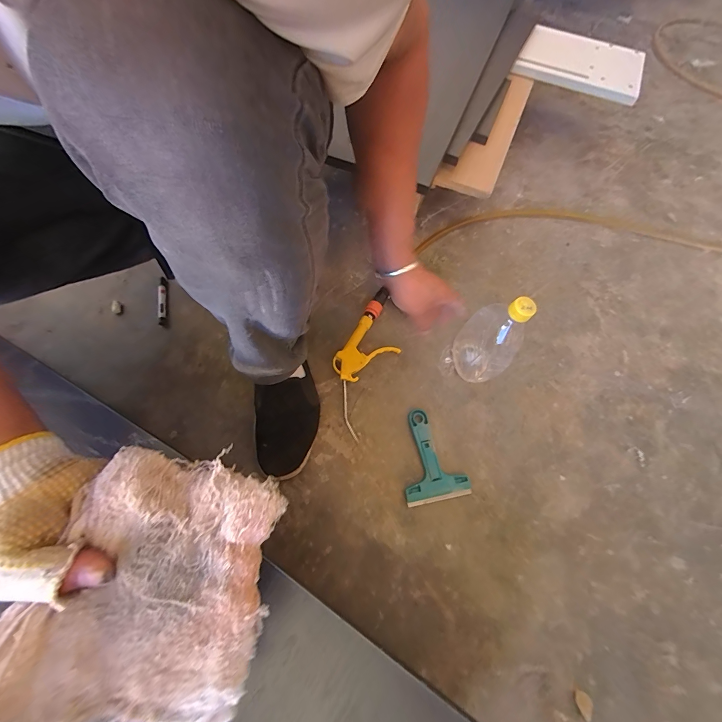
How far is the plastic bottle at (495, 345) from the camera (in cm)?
52.8
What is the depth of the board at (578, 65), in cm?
76.5
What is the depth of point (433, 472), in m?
0.529
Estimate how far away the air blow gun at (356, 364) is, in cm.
59.3
